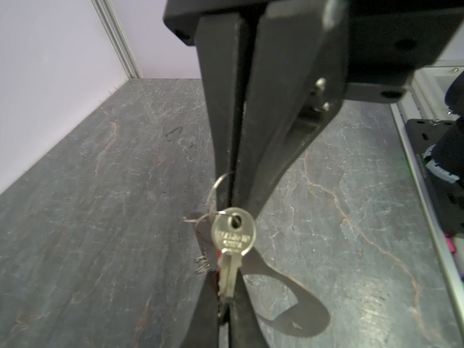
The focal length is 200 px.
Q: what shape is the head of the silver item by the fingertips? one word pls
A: Round
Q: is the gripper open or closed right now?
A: It's closed, or nearly so, with the fingers close together.
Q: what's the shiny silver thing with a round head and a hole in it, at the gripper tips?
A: a small metal key
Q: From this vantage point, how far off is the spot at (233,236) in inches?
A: 3 in.
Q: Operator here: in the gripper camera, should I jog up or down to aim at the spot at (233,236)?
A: Up.
